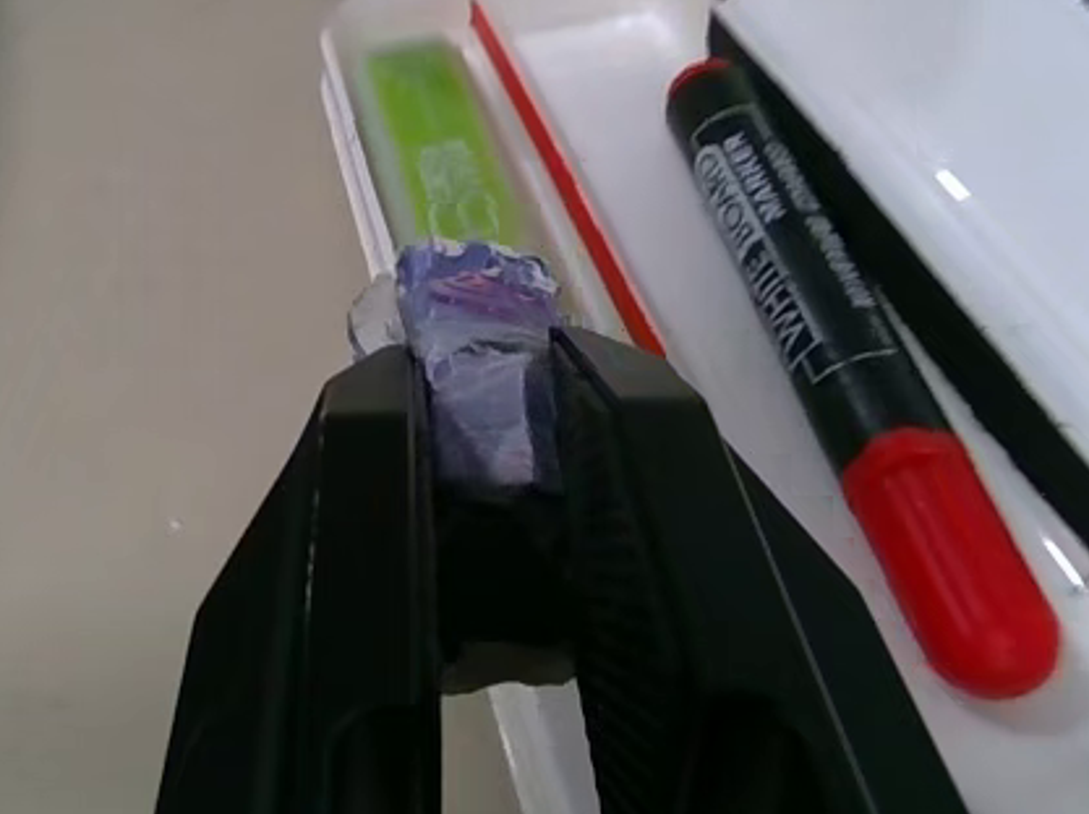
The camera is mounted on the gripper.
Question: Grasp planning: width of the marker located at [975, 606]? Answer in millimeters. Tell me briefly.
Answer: The marker located at [975, 606] has a width of 19 mm.

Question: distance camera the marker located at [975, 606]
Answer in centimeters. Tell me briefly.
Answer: From where the picture was taken, the marker located at [975, 606] is about 14.2 cm away.

